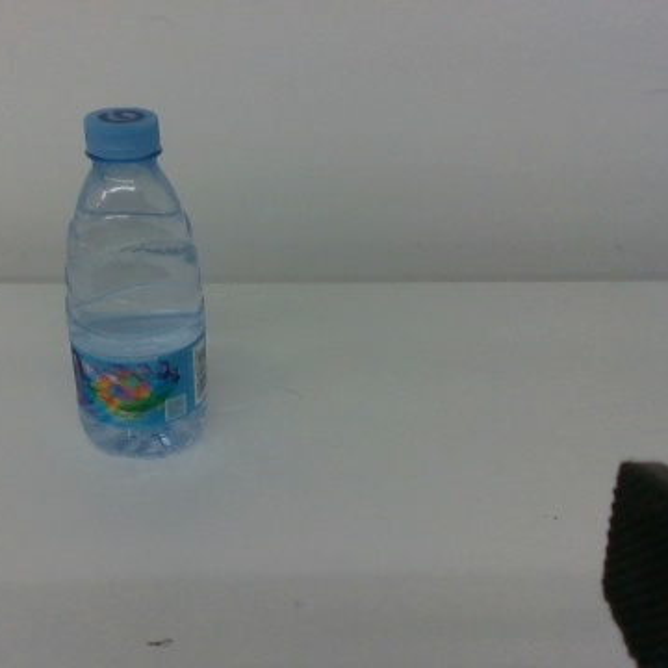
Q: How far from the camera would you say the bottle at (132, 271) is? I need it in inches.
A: 14.2
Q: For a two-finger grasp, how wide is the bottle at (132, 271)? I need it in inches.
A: 2.3
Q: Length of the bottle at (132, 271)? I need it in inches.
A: 6.3
